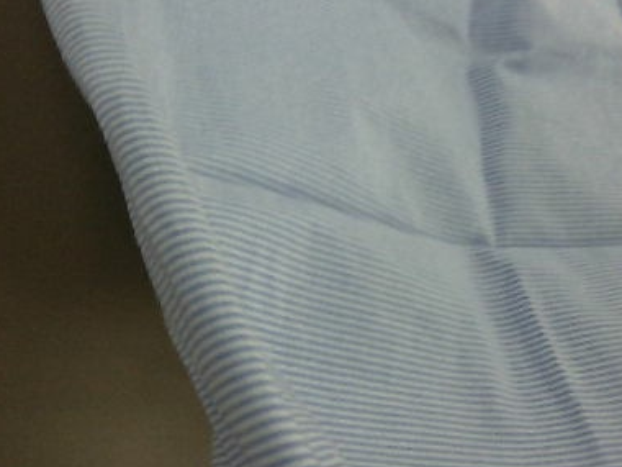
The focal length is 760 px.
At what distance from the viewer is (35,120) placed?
266 mm

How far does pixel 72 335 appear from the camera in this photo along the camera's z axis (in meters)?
0.278

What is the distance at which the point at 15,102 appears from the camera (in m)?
0.263

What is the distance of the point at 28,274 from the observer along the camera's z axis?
0.880 feet

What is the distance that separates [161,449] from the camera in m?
0.299

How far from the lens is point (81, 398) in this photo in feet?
0.921

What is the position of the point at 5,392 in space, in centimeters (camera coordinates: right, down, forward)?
(-10.6, 5.5, 26.6)

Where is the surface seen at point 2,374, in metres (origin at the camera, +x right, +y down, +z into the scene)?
(-0.107, 0.048, 0.265)

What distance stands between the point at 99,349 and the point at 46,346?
19mm

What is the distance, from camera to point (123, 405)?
11.42 inches

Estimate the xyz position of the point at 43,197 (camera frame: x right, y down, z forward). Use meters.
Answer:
(-0.095, -0.013, 0.269)

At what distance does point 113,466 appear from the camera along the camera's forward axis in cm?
28.9

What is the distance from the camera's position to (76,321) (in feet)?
0.913
